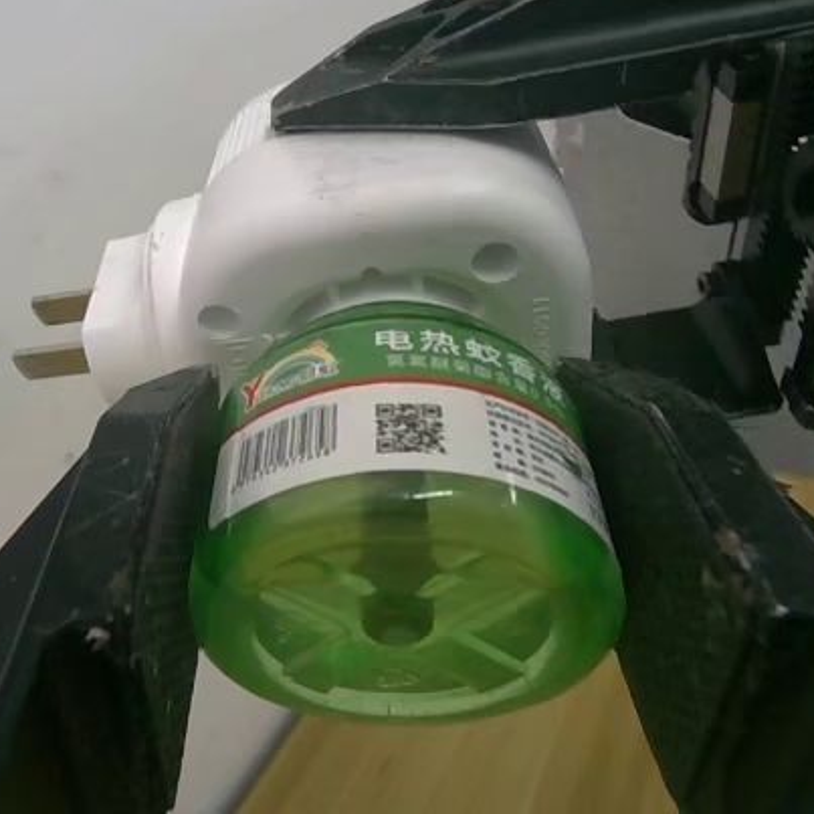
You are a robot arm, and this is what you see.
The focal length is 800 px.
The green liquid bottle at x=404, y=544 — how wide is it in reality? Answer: approximately 37 mm
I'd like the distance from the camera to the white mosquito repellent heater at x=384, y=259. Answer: approximately 91 mm
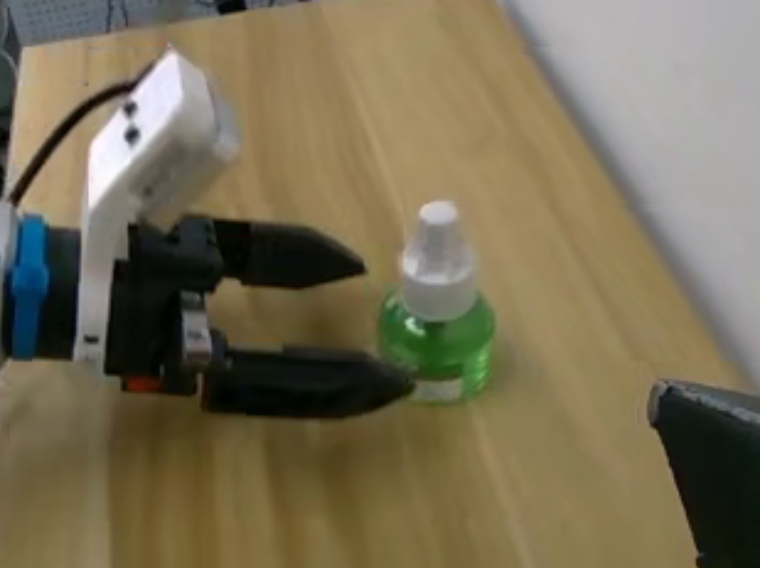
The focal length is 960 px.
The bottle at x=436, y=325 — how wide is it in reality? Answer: approximately 44 mm
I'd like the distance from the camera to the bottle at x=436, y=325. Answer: approximately 369 mm
